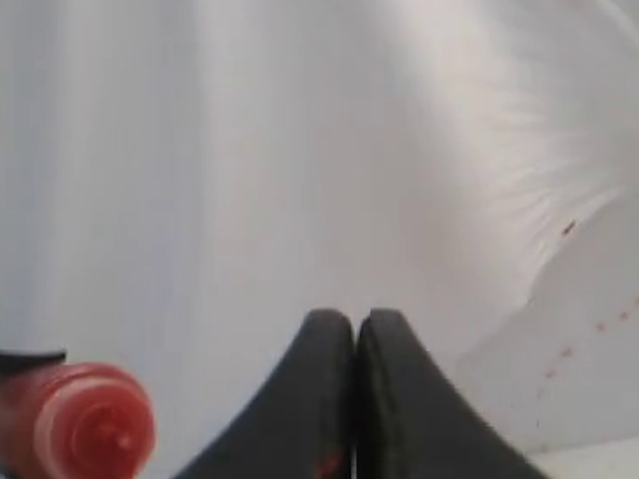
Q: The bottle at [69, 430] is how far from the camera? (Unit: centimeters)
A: 46.0 cm
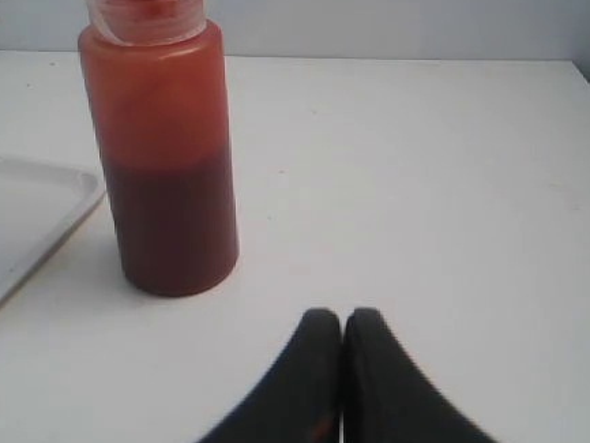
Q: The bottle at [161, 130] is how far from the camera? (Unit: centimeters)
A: 32.6 cm
